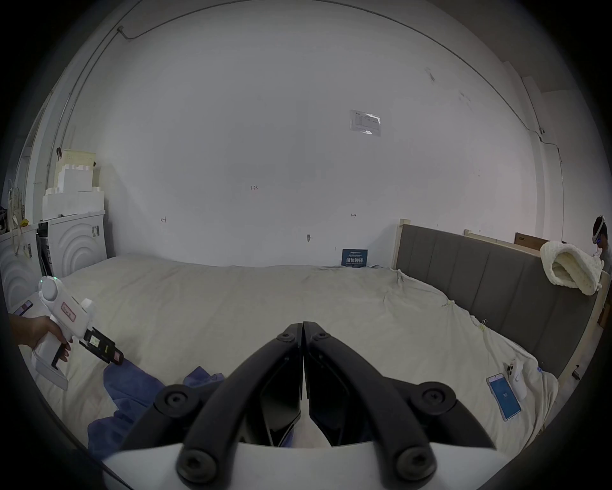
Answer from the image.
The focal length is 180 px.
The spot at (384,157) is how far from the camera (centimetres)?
104.4
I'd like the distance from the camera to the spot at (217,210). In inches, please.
39.5
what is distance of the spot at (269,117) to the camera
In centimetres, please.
92.2
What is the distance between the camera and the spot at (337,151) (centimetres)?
101.2
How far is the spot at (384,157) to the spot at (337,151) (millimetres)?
331
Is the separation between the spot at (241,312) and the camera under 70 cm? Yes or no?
yes
